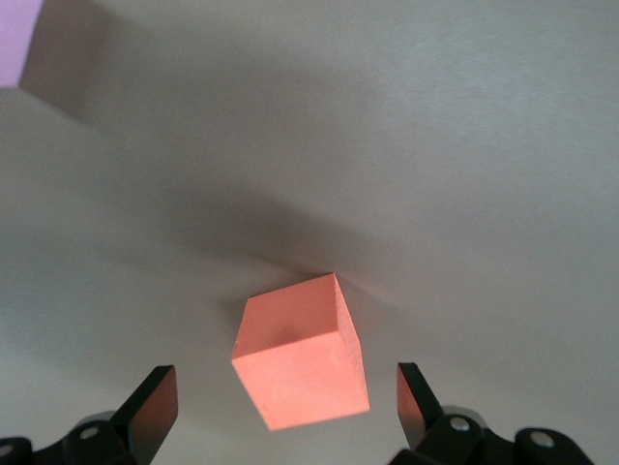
Operator: Determine whether the gripper is lined up with the orange block to a tolerance of 3 centimeters. Reply YES or NO.
Robot: YES
Operator: What is the remaining forward travel for the fingers to reach the orange block? I need it in cm.
Robot: 3.3 centimeters
